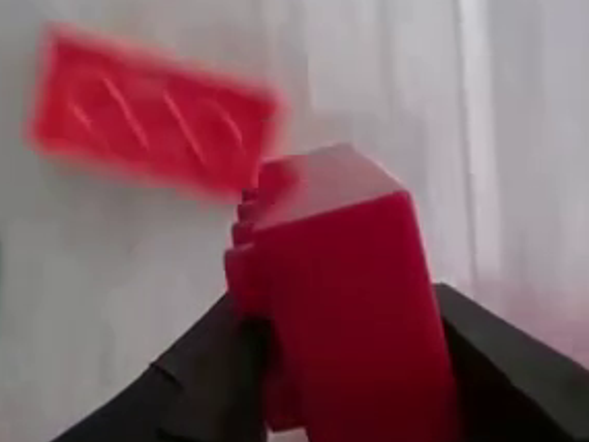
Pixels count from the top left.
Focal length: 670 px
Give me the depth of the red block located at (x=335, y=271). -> 3.1 in.
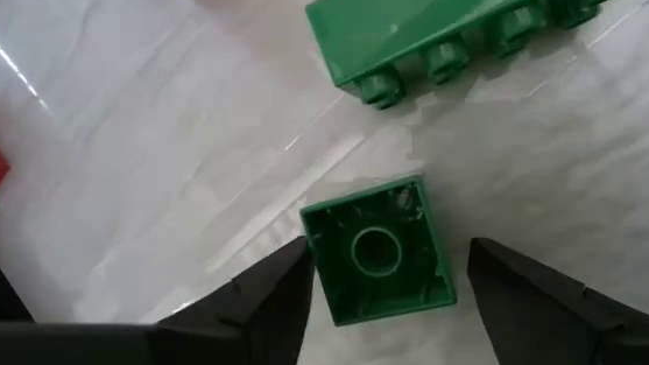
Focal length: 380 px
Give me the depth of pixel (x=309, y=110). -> 4.9 in.
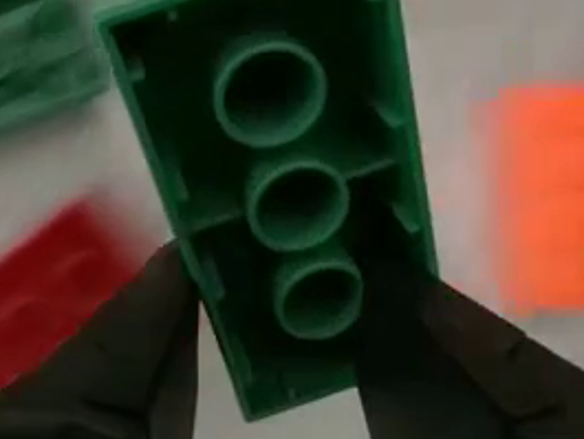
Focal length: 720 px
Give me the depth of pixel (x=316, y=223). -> 3.7 in.
